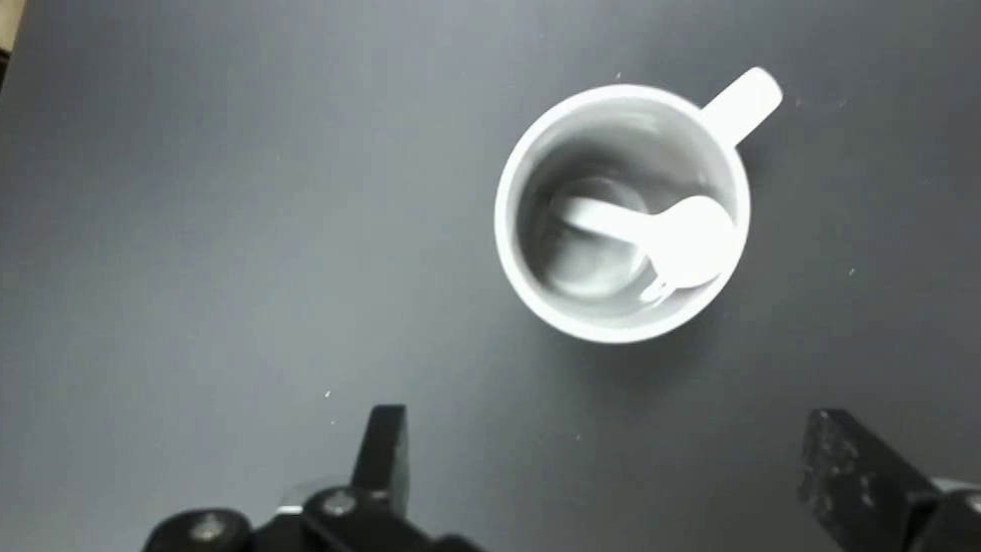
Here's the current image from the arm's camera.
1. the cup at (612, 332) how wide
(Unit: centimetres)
Roughly 8.4 centimetres.
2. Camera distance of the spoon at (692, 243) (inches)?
Roughly 10.1 inches.
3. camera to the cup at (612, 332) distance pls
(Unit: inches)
Roughly 10.0 inches.
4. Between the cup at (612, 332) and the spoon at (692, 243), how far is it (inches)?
Roughly 1.7 inches.
